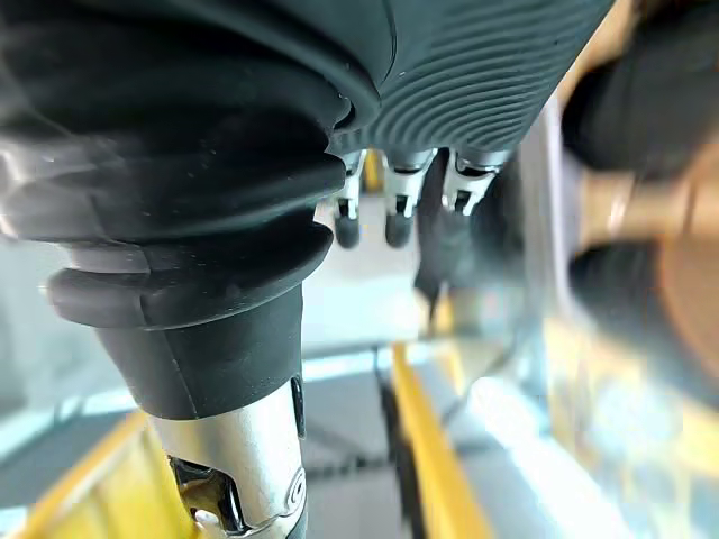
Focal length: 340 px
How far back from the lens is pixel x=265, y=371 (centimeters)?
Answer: About 8.6 centimeters.
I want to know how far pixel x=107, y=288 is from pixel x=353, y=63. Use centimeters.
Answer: Looks like 6.1 centimeters.
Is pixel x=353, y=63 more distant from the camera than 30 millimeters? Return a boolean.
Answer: True
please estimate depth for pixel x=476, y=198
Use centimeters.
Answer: About 17.9 centimeters.
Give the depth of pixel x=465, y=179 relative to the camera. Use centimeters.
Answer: It's 16.6 centimeters away.
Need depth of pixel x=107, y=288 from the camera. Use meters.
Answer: 0.062 meters or so.
